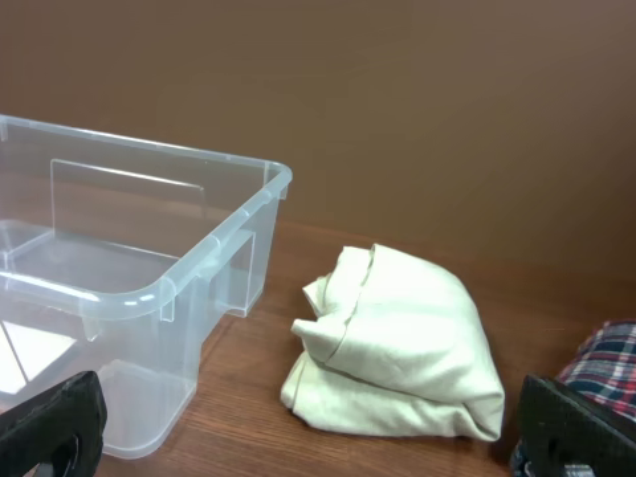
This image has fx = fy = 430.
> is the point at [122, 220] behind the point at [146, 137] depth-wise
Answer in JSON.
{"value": false}
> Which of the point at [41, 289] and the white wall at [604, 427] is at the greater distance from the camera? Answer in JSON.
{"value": null}
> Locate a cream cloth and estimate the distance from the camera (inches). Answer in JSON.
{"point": [399, 346], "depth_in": 12}
